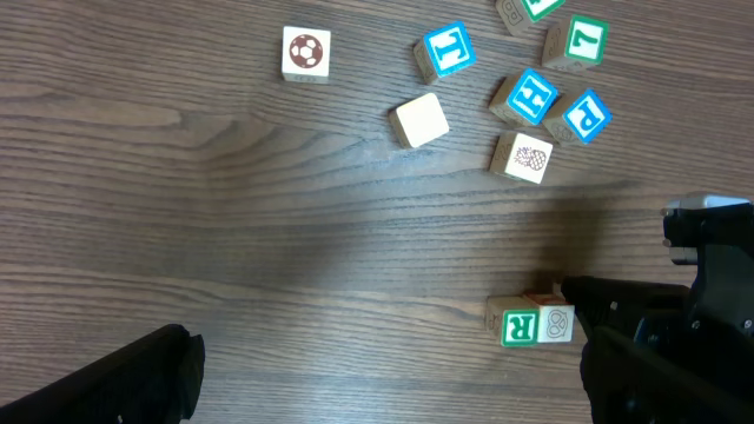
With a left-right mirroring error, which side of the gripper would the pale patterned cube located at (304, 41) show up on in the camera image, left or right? right
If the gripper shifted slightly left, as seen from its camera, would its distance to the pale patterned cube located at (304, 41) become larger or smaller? smaller
